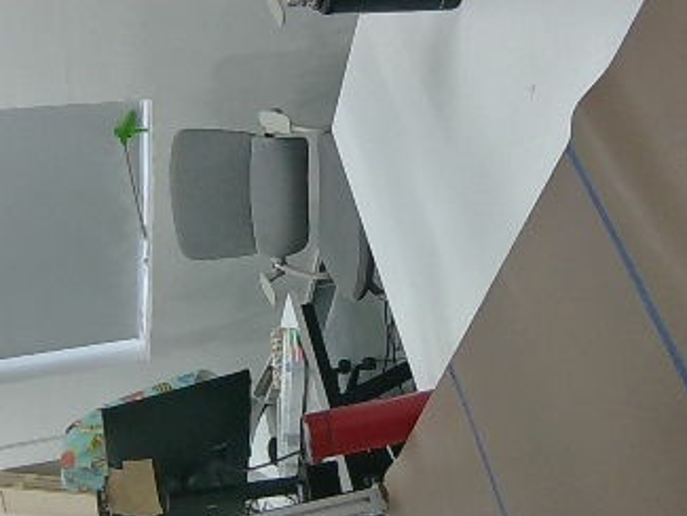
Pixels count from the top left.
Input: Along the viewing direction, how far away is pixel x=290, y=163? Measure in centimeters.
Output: Roughly 308.9cm.
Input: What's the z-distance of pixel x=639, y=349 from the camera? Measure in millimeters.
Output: I'd say 765mm.
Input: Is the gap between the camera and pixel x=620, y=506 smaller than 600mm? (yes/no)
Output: no
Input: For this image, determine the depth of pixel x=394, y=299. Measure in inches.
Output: 63.7in from the camera.
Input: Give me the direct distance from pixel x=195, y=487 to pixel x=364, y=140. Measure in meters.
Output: About 1.025m, straight-line.
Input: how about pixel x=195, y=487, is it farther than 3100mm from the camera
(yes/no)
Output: no
